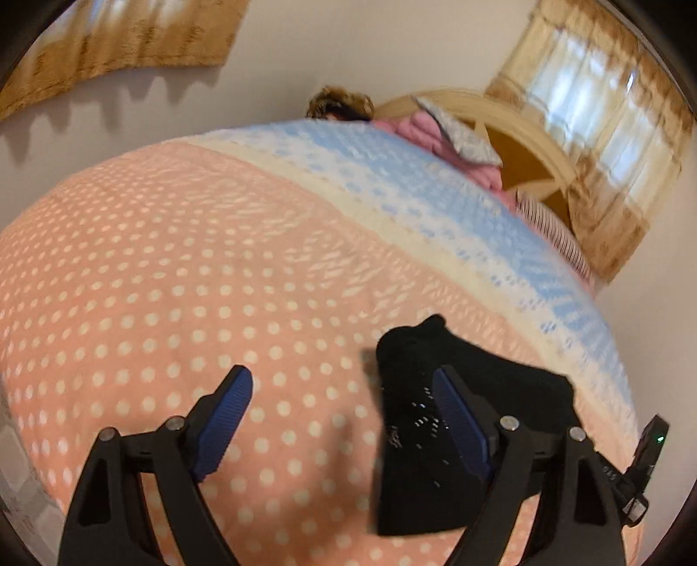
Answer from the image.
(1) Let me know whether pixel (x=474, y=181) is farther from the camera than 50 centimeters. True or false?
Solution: True
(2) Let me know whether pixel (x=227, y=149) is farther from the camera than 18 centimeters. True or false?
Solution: True
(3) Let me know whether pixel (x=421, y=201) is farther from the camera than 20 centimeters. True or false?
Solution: True
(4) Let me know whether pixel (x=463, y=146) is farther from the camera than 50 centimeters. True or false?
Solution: True
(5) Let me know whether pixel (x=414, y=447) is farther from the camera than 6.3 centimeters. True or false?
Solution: True
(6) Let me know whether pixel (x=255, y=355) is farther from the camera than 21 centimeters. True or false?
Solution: False
